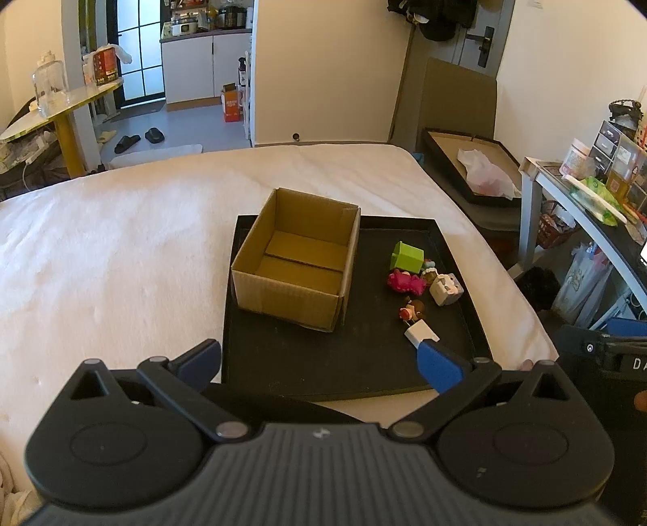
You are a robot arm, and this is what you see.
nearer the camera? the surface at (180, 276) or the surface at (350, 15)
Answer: The surface at (180, 276), I think.
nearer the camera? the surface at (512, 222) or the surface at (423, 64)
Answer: The surface at (512, 222), I think.
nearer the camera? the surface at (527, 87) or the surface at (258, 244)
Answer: The surface at (258, 244), I think.
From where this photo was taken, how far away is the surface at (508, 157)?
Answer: 39 inches, roughly.
